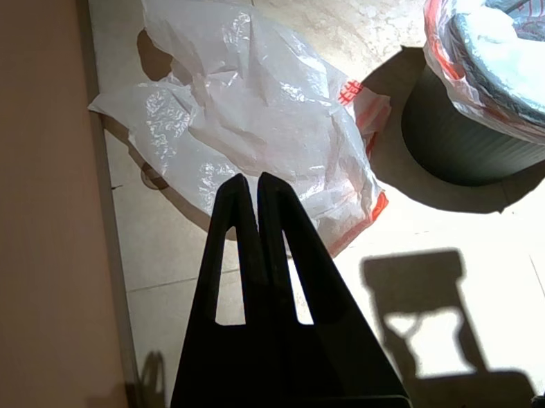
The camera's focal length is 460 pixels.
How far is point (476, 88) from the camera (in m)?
0.460
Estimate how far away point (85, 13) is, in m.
0.847
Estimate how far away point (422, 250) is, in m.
0.690
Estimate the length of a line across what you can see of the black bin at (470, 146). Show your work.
True span ≈ 17.9 cm
Edges: (405, 106), (514, 173)
Apparent span = √((514 − 405)² + (173 − 106)²) = 128 px
